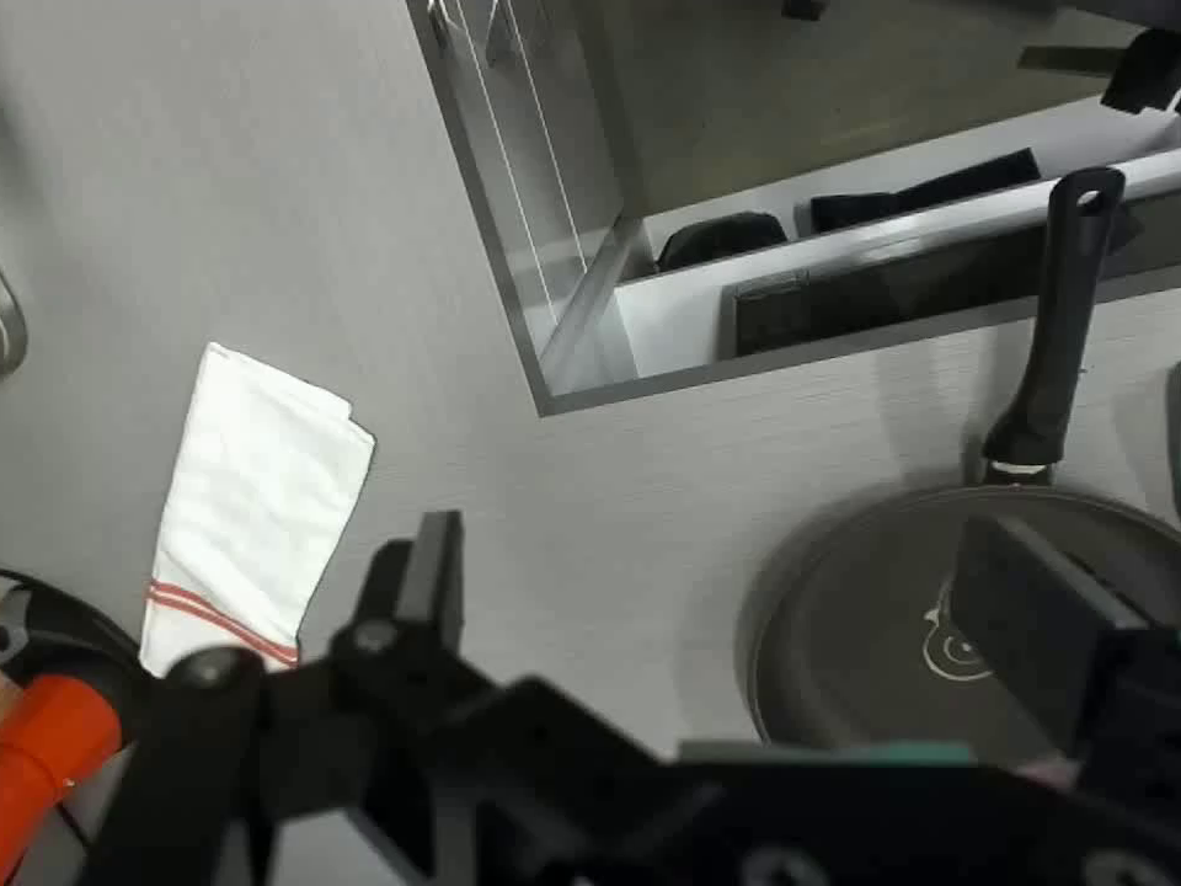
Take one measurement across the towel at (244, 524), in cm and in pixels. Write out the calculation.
Actual size ~ 16.0 cm
Edges: (165, 504), (334, 548)
Apparent size = sqrt((334 - 165)**2 + (548 - 504)**2) = 175 px
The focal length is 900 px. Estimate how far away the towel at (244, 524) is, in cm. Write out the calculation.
Depth = focal length * actual size / apparent size = 900 * 16.0 / 175 = 82.3 cm
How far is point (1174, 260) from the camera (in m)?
0.583
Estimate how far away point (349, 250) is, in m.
0.663
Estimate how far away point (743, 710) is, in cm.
75.0
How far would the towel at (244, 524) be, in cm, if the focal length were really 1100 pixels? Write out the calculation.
Depth = focal length * actual size / apparent size = 1100 * 16.0 / 175 = 100.6 cm
